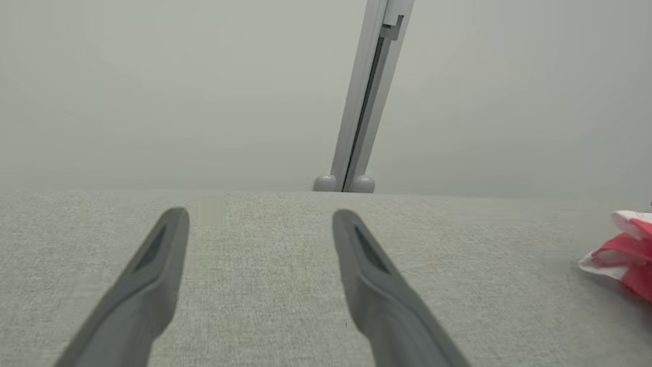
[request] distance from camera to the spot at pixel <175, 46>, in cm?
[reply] approx. 50.7 cm
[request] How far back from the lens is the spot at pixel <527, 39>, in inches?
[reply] approx. 25.0 in
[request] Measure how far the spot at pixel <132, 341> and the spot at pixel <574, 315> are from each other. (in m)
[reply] approx. 0.267 m
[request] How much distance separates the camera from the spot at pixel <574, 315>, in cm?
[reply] approx. 24.8 cm
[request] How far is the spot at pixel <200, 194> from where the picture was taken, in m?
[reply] approx. 0.319 m
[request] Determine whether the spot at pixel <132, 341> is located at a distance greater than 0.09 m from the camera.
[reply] no
